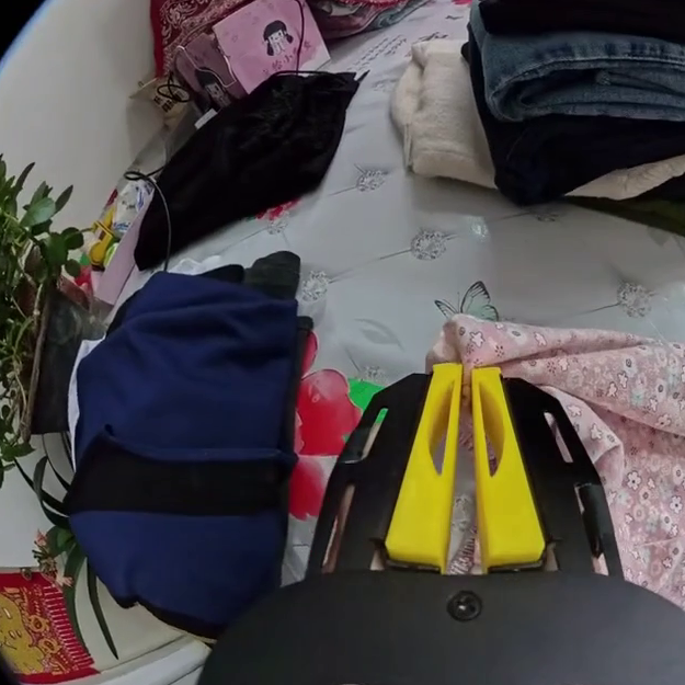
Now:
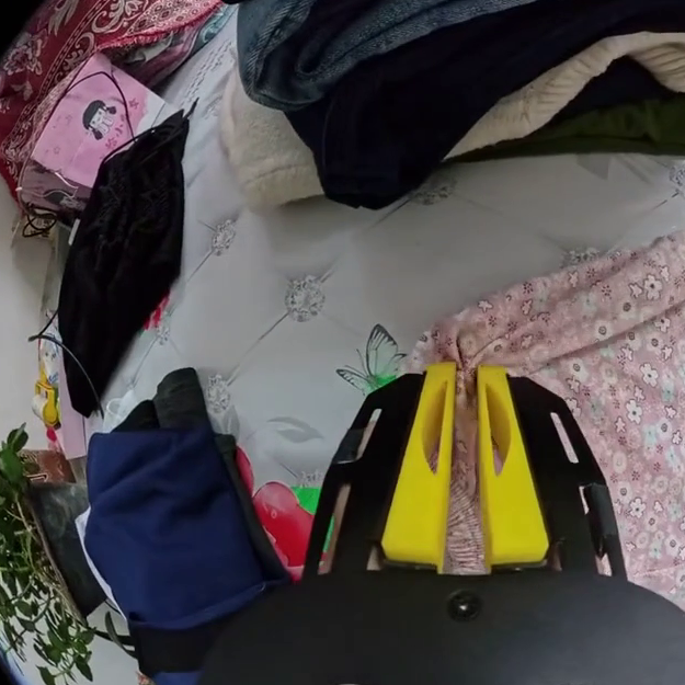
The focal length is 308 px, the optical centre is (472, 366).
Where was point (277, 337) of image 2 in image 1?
[394, 262]
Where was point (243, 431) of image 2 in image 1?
[325, 321]
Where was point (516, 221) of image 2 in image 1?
[596, 253]
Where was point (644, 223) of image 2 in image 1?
[680, 283]
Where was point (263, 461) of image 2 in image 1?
[333, 349]
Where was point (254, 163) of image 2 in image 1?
[435, 140]
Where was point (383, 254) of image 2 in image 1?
[499, 239]
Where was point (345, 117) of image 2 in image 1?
[530, 140]
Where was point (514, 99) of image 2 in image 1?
[622, 173]
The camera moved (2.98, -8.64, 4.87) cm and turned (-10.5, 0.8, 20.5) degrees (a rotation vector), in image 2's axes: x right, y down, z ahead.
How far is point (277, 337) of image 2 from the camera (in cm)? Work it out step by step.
Match in image 1: (394, 262)
Lens distortion: too large to triangulate
Estimated depth ≈ 19.5 cm
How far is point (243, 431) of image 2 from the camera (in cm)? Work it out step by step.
Match in image 1: (325, 321)
Lens distortion: too large to triangulate
Estimated depth ≈ 19.8 cm
